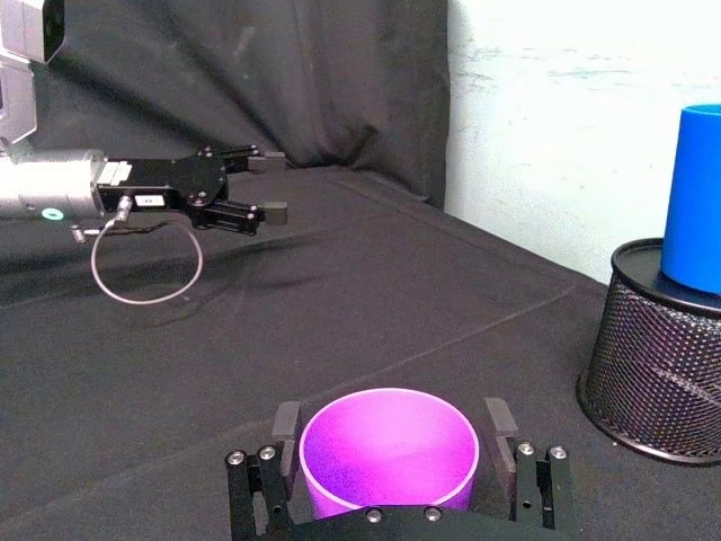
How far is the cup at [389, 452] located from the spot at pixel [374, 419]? about 15 millimeters
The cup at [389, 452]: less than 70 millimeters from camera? no
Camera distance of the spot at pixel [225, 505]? about 228 millimeters
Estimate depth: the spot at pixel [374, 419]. about 168 millimeters
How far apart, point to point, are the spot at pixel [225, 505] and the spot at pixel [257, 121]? about 676 millimeters
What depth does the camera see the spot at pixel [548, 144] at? about 763 millimeters
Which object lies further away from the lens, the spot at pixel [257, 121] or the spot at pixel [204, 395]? the spot at pixel [257, 121]
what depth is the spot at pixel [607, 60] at about 632 millimeters
